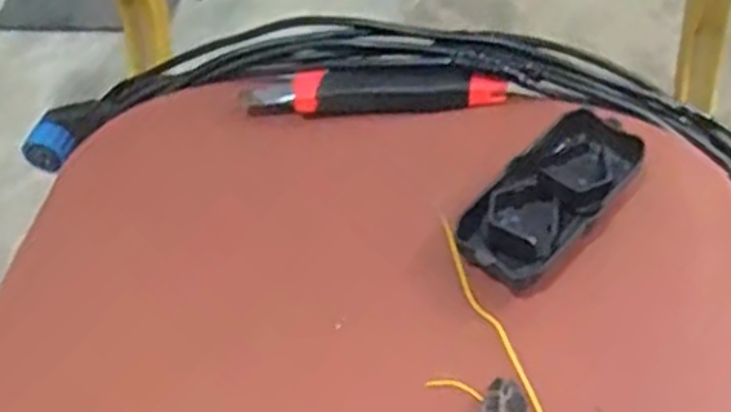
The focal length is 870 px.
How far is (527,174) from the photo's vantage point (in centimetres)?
44.7

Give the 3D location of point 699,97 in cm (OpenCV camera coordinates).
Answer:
(21.1, -6.9, 53.9)

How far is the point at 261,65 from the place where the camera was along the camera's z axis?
528 millimetres

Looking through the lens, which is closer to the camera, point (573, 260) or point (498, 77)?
point (573, 260)

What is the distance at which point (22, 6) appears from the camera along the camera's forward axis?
126.9 cm

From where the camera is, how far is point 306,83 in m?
0.51

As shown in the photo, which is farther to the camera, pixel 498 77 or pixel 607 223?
pixel 498 77

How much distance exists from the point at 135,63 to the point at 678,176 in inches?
14.34

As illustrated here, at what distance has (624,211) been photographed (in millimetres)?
443

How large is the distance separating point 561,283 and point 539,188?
0.05m

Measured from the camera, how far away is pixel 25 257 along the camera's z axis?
47.7cm

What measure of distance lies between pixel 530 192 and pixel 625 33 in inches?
28.91

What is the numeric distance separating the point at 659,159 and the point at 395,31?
0.573 ft

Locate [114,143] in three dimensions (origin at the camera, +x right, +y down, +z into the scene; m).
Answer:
(-0.144, -0.035, 0.521)

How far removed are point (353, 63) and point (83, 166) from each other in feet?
0.54

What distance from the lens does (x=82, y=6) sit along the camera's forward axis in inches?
50.91

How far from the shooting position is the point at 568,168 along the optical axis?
0.45 metres

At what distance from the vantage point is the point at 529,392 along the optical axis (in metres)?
0.39

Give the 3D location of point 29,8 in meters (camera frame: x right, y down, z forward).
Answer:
(-0.462, -0.272, 1.271)
